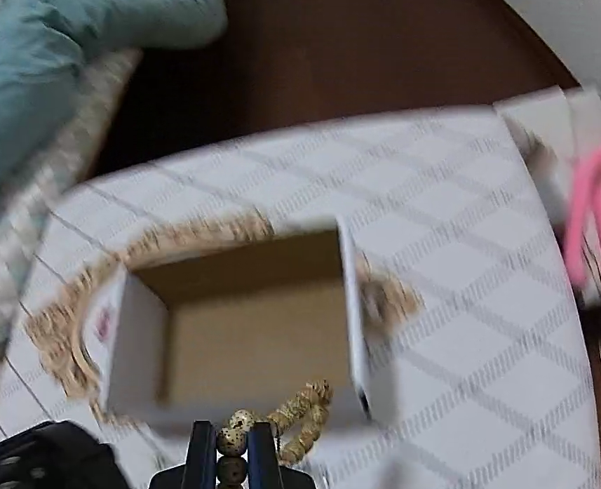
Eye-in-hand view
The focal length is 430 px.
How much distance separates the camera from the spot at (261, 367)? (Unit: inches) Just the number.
12.7
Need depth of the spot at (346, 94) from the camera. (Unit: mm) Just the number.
1208
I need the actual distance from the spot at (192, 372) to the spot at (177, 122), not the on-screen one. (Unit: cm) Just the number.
116.2
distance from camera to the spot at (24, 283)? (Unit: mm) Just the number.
478
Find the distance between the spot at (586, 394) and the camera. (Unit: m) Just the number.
0.252
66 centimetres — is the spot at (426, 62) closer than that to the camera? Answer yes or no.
No.
